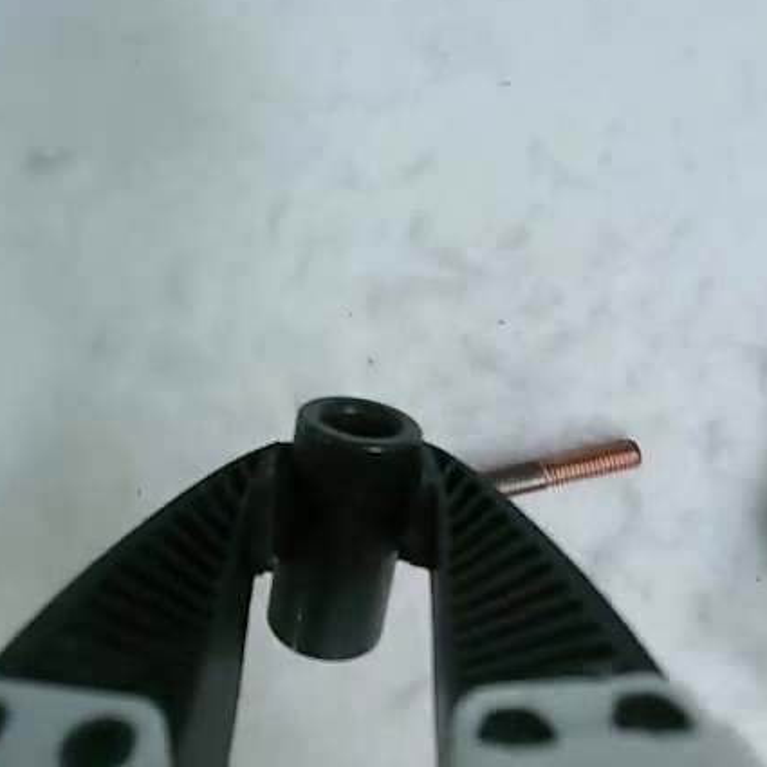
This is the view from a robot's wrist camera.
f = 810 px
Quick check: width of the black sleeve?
2.0 cm.
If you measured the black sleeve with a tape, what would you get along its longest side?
4.1 cm.
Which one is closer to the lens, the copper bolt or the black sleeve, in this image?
The black sleeve.
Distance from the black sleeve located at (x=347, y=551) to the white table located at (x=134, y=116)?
17.4 cm.
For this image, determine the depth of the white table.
24.9 cm.
